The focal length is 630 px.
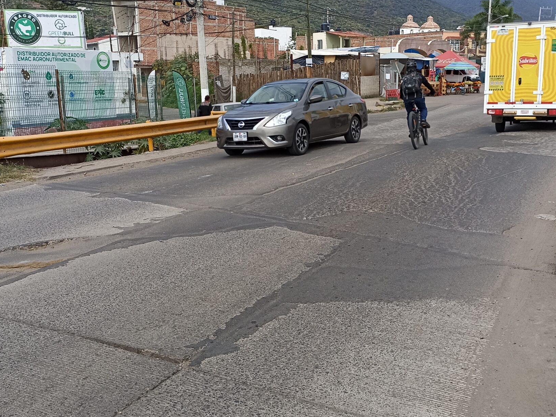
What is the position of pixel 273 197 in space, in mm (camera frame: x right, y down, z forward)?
(-58, -159, 8997)

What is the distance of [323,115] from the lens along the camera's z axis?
46.3ft

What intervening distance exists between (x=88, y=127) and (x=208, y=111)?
3933mm

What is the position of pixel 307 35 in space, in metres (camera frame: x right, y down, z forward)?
(2.29, -13.23, 47.96)

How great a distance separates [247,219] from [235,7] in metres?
53.3

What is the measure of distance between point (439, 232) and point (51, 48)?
2077cm

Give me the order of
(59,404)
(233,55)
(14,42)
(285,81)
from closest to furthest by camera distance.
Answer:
1. (59,404)
2. (285,81)
3. (14,42)
4. (233,55)

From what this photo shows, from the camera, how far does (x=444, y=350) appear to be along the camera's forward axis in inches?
164

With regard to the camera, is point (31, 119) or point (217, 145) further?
point (31, 119)

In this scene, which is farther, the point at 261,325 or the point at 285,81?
the point at 285,81

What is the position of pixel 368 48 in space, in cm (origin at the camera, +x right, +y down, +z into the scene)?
(763, -1357, 5282)

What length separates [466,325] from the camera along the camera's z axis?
457 cm

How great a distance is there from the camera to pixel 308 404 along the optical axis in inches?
139

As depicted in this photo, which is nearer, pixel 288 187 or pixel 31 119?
pixel 288 187

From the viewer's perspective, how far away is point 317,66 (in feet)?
110

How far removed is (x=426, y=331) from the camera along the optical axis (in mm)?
4459

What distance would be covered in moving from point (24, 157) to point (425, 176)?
27.5ft

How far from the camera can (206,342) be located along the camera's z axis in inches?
170

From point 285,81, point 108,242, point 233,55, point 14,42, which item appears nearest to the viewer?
point 108,242

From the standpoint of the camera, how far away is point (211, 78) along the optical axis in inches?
1601

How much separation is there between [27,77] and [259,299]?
1592 cm

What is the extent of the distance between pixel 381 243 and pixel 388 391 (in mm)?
3079

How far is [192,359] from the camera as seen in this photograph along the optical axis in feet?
13.4
